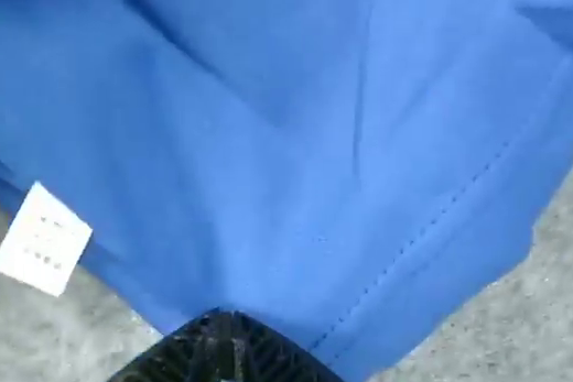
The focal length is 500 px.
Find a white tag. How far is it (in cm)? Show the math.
Position in the image: (43, 238)
Opposite edges: (24, 282), (63, 204)
Size in pixels = √((63 - 24)² + (282 - 204)²) = 87 px
Real size ≈ 2.4 cm
Distance = focal length × real size / size in pixels = 500 × 2.4 / 87 = 13.8 cm
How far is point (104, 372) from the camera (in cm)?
14.7
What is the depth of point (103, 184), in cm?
13.1
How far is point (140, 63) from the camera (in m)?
0.124
